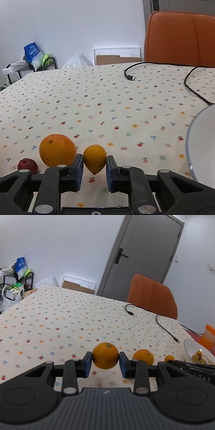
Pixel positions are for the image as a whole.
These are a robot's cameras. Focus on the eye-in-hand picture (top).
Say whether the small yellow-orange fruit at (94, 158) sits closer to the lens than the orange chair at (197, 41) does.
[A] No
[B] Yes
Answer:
B
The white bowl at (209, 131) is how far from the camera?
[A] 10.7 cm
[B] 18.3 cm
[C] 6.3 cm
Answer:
B
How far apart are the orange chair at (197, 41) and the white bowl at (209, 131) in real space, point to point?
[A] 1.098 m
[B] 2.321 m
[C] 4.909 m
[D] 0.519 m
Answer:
D
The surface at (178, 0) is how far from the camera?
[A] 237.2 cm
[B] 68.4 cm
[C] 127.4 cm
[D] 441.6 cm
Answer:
C
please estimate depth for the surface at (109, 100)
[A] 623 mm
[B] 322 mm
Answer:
B
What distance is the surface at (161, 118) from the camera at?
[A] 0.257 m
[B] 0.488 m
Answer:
A
